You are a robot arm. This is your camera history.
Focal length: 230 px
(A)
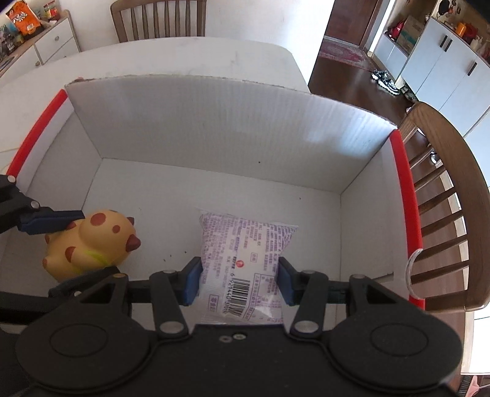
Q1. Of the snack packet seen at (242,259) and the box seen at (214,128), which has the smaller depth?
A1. the snack packet

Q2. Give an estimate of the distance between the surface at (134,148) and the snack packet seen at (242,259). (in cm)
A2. 16.3 cm

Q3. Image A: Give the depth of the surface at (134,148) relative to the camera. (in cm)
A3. 20.9 cm

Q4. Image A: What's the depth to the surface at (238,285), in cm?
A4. 12.2 cm

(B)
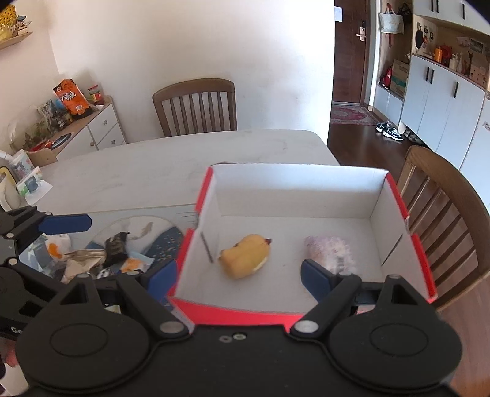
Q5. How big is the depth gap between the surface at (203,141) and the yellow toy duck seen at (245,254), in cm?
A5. 31.3 cm

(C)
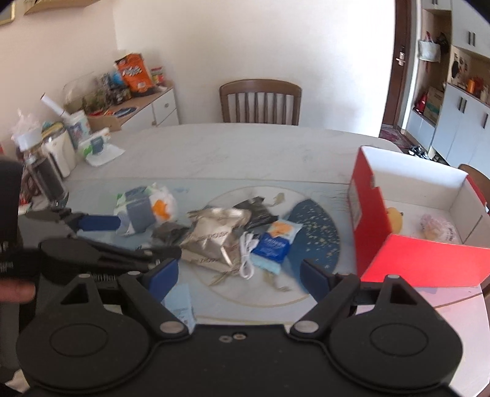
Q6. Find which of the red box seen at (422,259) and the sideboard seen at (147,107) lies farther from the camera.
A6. the sideboard

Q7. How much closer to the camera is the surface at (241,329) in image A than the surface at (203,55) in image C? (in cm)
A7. 99.6 cm

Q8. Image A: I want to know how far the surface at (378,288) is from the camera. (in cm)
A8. 7.6 cm

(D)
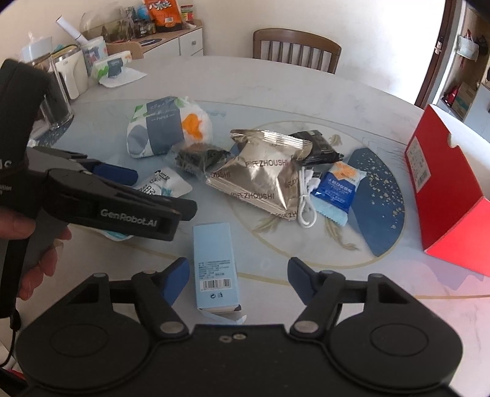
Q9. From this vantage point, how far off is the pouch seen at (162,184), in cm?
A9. 23.5 cm

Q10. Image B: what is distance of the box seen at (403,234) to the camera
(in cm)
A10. 24.3 cm

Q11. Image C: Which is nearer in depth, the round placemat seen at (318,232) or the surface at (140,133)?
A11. the round placemat seen at (318,232)

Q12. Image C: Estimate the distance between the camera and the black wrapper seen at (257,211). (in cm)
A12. 35.7 cm

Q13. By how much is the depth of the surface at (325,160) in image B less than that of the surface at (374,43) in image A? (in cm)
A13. 127.4 cm

